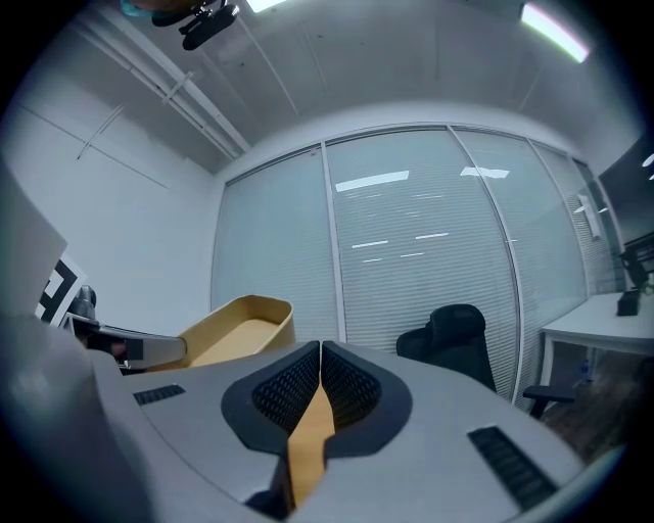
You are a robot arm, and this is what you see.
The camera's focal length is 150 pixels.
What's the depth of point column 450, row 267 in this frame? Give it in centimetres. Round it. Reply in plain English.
About 69 cm from the camera.

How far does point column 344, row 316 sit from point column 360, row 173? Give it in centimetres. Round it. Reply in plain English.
Somewhere around 91 cm.

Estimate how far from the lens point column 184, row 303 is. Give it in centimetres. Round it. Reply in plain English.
Point column 184, row 303 sits about 91 cm away.

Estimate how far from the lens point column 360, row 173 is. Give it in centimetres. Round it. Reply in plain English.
Close to 93 cm.

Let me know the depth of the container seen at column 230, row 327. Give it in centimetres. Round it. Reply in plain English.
20 cm, roughly.

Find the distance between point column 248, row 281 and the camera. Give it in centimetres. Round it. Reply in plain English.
Around 102 cm.

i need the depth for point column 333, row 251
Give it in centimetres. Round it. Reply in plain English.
I'd say 88 cm.

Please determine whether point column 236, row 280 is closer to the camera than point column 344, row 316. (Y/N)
N

